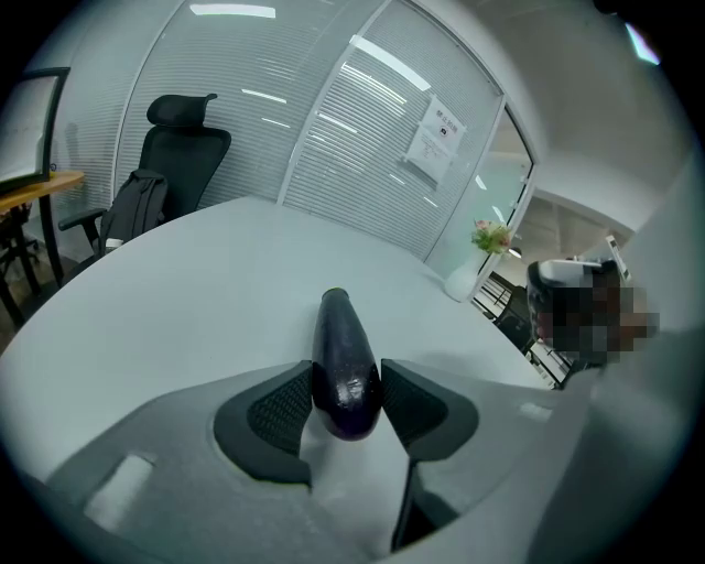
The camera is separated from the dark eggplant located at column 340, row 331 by 125 mm.
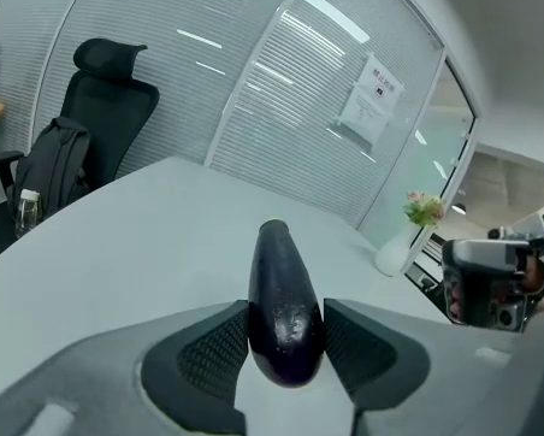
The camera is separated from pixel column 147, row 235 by 298 mm.
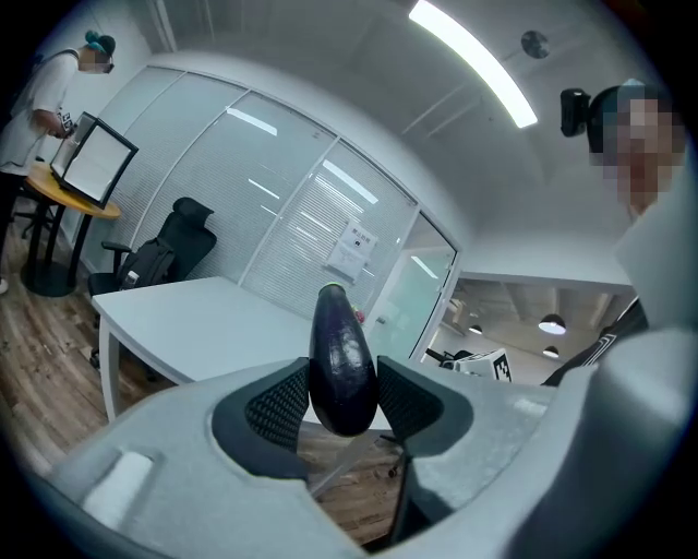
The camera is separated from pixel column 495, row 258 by 1776 mm.
